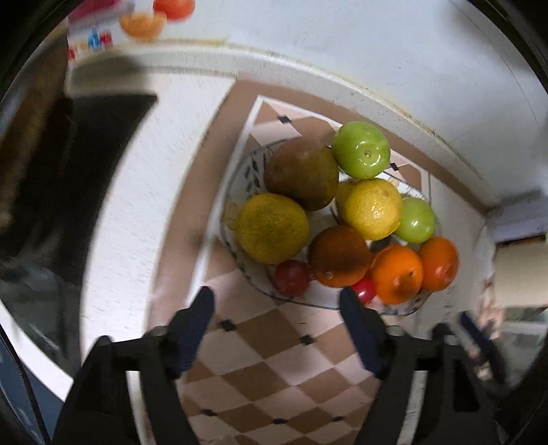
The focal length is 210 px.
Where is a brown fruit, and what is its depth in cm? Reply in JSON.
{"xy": [301, 173], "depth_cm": 16.2}
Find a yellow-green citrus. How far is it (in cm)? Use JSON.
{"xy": [272, 227], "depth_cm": 15.4}
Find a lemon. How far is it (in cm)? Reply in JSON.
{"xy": [373, 208], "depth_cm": 17.8}
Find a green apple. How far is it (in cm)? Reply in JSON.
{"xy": [361, 149], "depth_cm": 16.5}
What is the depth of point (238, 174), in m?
0.20
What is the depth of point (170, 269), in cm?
18.1
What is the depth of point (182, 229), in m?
0.19
